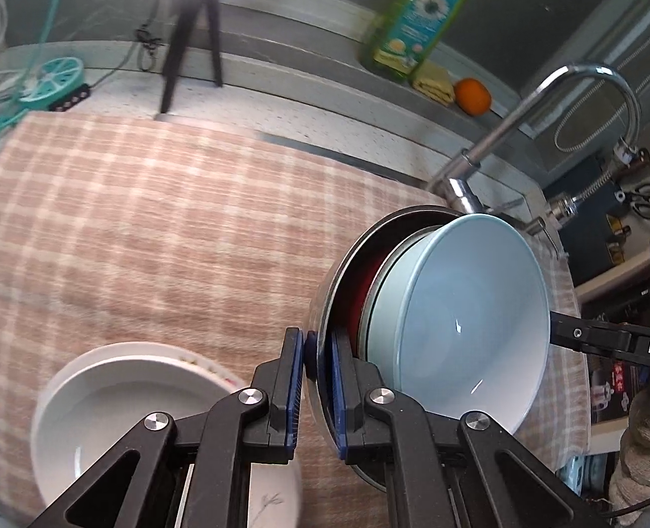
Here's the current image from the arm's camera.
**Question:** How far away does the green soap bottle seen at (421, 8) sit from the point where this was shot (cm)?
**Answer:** 28.8 centimetres.

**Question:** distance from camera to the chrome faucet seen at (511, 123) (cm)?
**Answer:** 29.2 centimetres.

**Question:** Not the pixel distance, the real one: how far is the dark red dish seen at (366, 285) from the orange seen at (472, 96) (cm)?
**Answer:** 50.1 centimetres.

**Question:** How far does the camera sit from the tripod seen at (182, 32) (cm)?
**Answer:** 25.6 centimetres.

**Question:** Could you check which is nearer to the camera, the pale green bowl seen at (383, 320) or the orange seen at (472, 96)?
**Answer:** The pale green bowl.

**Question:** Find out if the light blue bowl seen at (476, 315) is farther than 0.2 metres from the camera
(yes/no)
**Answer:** No.

